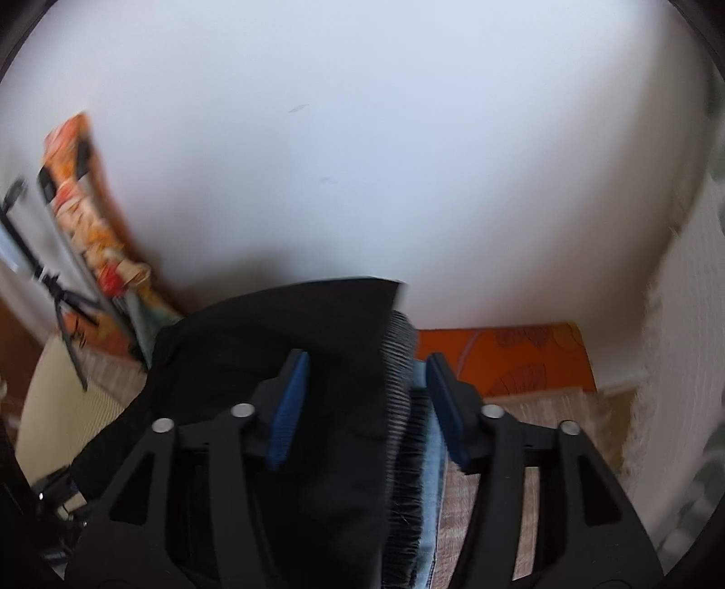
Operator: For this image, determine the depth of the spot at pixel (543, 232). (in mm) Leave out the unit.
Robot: 167
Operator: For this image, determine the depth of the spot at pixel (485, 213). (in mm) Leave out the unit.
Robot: 166
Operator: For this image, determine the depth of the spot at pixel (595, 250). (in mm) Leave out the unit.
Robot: 167
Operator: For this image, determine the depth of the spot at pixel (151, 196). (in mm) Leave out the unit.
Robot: 176
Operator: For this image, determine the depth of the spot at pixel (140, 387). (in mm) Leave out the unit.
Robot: 275
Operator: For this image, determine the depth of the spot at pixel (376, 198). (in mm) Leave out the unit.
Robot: 169
